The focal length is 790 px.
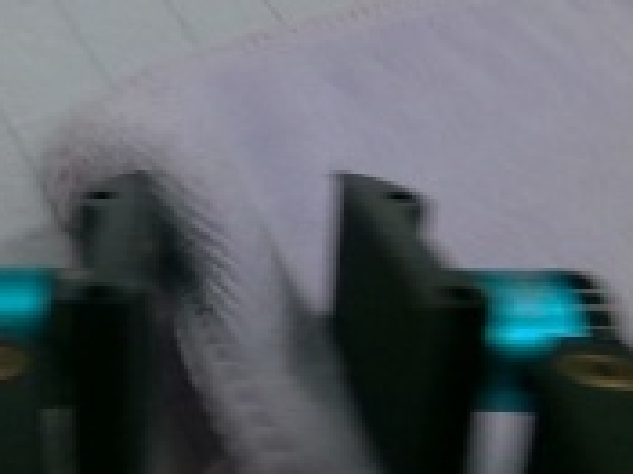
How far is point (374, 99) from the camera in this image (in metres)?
0.141

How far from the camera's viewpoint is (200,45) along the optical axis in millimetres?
138

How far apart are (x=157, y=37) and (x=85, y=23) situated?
0.013 meters

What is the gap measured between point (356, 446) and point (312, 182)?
4.1 centimetres

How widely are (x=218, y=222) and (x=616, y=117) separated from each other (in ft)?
0.366

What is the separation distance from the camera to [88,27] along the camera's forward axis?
0.430 feet

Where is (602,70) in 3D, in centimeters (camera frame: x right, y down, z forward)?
(6.0, -3.6, 18.2)

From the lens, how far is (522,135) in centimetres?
15.7

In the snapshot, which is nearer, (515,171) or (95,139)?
(95,139)

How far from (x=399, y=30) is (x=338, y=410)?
8.8 cm

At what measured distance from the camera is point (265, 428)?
0.091 metres

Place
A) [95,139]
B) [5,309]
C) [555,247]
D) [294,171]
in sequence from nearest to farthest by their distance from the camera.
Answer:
[5,309] → [95,139] → [294,171] → [555,247]

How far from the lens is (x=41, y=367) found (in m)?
0.067

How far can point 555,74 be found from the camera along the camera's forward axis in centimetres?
17.5

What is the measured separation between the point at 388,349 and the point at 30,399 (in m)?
0.038

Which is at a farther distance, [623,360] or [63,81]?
[63,81]

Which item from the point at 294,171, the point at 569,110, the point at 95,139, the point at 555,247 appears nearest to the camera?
the point at 95,139

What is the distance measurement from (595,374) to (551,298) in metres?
0.010

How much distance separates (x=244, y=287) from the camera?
0.095 meters

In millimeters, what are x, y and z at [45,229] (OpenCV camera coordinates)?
(-38, -1, 106)

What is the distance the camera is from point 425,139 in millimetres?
142

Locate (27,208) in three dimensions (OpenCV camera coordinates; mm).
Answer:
(-42, -4, 109)

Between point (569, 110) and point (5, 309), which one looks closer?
point (5, 309)
